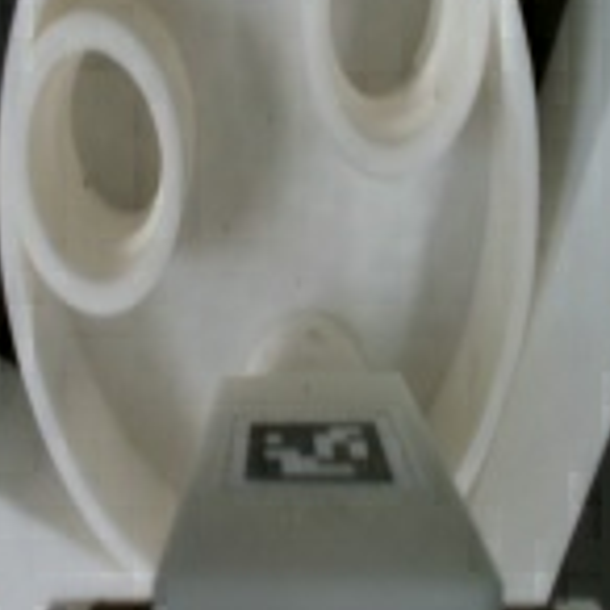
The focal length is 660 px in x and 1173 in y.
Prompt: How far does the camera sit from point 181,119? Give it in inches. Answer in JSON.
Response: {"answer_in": 5.2}

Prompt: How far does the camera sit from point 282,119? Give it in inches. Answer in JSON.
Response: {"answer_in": 5.7}

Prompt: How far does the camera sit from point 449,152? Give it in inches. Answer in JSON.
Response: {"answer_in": 5.7}

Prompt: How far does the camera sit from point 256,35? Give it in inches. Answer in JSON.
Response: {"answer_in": 5.6}

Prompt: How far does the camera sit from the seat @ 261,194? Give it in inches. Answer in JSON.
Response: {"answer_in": 5.8}

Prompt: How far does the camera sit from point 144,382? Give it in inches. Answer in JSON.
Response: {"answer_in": 6.1}

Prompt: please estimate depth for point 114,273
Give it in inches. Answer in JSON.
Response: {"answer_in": 5.3}

